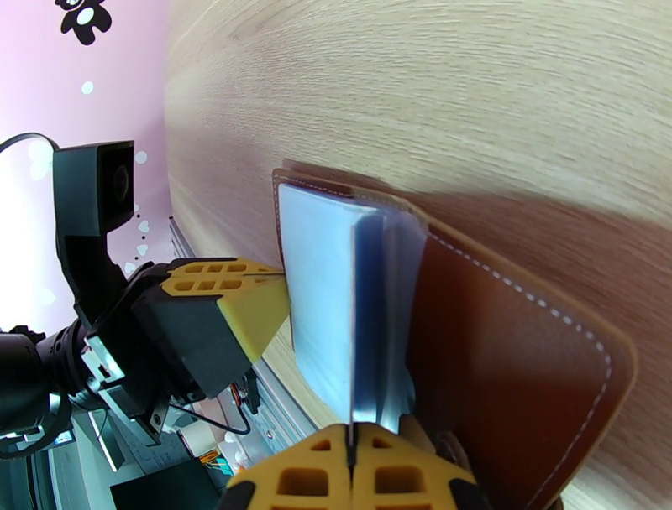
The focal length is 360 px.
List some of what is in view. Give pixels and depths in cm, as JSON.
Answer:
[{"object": "pockets", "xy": [323, 285], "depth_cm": 13.2}, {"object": "leather", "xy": [521, 361], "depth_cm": 7.6}]

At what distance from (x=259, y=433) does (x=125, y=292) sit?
0.312 meters

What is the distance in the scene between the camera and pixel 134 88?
0.450 metres

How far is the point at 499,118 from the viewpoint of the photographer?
2.77 inches

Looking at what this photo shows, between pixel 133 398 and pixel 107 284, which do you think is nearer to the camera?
pixel 133 398

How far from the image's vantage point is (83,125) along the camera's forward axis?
0.419m

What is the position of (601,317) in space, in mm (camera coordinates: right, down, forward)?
(54, 12, 61)

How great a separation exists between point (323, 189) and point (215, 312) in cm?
6.9

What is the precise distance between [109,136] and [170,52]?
0.671 ft

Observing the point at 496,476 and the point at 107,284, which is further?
the point at 107,284

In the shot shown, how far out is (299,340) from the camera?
0.167 m

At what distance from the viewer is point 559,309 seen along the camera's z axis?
2.63 inches

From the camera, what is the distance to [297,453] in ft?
0.239

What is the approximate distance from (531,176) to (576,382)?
0.047 m

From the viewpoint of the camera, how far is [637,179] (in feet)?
0.156

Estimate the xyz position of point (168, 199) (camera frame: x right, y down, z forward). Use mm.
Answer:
(-334, -118, 578)

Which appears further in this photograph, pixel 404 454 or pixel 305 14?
pixel 305 14

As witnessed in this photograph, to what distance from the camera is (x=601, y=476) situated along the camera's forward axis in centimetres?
6.2
